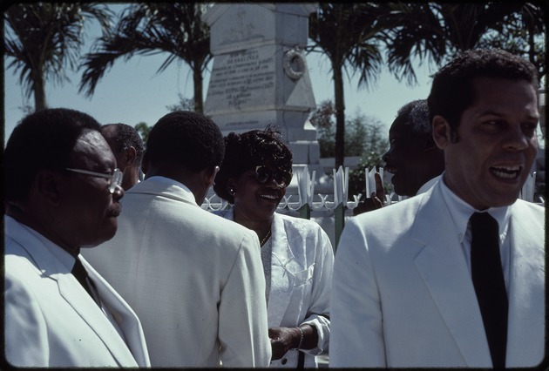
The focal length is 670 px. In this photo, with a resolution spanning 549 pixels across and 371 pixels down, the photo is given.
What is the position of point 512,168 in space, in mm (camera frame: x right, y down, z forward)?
(722, -52, 2027)

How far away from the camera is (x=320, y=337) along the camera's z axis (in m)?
3.12

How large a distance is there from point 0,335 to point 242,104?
429 inches

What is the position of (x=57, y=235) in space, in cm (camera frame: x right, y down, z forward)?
(-63, 15, 195)

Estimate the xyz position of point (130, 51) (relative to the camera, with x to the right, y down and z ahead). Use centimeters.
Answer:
(-376, -349, 1745)

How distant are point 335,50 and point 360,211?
42.5 ft

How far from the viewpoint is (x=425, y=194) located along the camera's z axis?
2232 millimetres

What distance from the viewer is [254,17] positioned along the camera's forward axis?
12180mm

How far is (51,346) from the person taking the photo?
168 cm

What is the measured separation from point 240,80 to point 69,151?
10.7 m

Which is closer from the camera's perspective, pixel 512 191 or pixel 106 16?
pixel 512 191

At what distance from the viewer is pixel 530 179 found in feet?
19.1

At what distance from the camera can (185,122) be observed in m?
2.69

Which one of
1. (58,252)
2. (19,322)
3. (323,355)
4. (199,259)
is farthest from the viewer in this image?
(323,355)

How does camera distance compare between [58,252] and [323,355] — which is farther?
[323,355]

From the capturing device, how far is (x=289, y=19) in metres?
12.1

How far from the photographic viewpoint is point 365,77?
18703 millimetres

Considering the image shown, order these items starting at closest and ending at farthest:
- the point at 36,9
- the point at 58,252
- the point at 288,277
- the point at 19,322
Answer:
1. the point at 19,322
2. the point at 58,252
3. the point at 288,277
4. the point at 36,9

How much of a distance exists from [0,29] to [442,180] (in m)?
1.93

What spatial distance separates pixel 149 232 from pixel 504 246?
1.24m

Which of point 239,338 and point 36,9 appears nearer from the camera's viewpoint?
point 239,338

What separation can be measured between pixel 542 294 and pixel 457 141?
53cm

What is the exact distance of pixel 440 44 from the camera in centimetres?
1514
